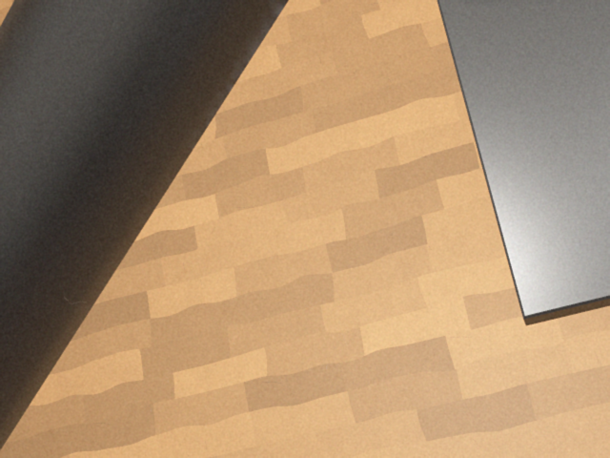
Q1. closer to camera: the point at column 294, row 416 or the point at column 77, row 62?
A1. point at column 77, row 62

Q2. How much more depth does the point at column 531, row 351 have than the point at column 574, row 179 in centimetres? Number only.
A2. 64.9

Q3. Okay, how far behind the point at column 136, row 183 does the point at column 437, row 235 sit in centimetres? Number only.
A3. 126.2

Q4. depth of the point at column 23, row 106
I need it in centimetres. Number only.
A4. 16.1

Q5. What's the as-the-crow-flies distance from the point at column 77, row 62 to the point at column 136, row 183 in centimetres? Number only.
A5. 2.7

